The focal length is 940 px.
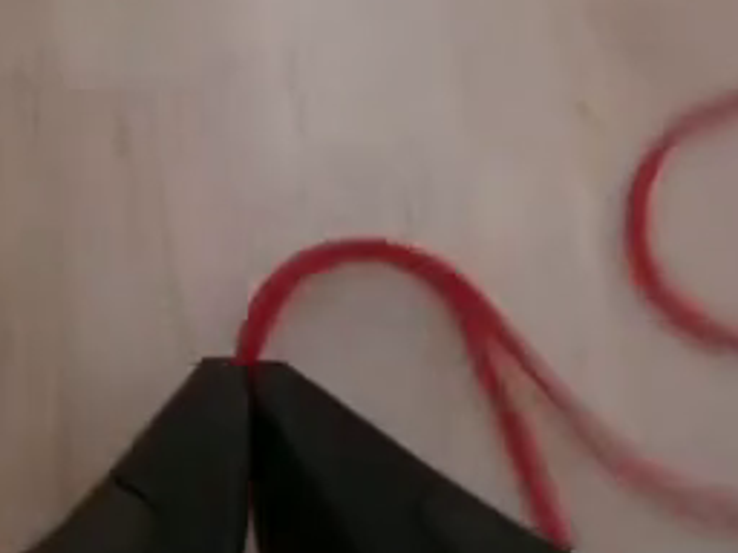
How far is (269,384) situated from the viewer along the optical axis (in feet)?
0.322

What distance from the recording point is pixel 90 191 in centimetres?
11.8

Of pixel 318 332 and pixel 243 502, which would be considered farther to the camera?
pixel 318 332

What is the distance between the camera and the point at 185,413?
88mm

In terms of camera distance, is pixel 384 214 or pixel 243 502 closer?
pixel 243 502

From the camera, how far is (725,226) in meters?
0.136

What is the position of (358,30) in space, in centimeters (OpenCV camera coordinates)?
(-0.2, -3.4, 13.1)

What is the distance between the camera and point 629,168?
0.135m

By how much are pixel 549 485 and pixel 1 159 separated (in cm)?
8.1

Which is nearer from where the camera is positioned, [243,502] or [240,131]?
[243,502]

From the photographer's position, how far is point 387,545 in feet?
0.217

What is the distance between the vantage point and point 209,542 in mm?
64

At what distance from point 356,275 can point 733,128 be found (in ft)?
0.185

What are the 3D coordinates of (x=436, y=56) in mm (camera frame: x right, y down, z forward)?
(9, -30, 132)

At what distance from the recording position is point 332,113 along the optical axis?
5.01 inches

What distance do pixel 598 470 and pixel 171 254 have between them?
59 millimetres

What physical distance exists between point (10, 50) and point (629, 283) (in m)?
0.088
